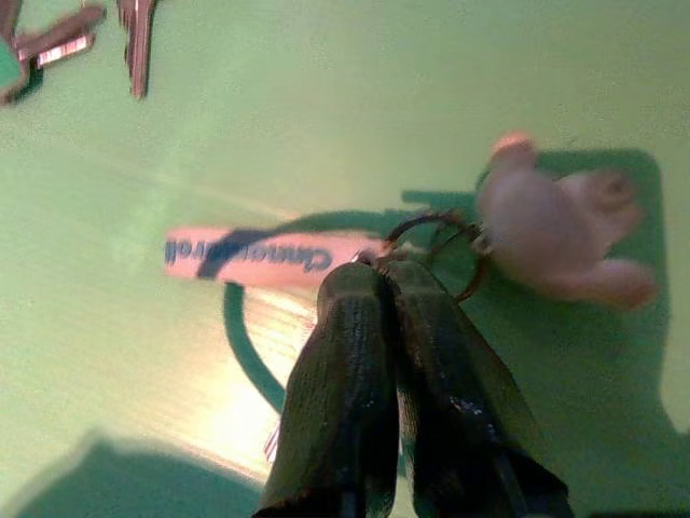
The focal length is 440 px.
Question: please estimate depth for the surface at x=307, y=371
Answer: 6.6 cm

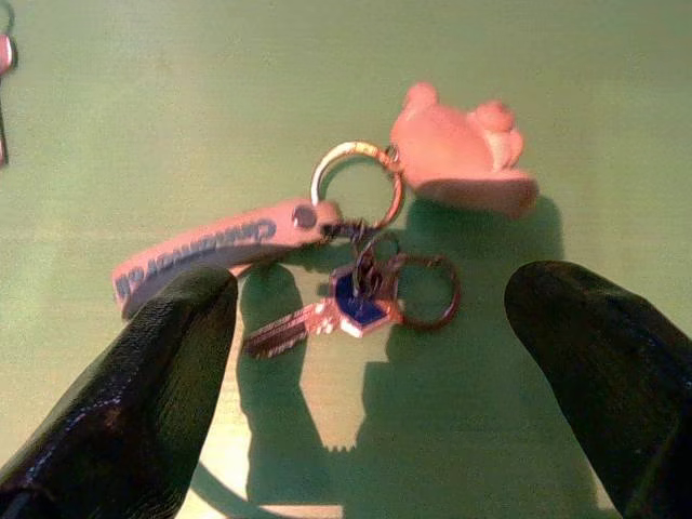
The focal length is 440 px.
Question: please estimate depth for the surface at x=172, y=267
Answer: 11.0 cm

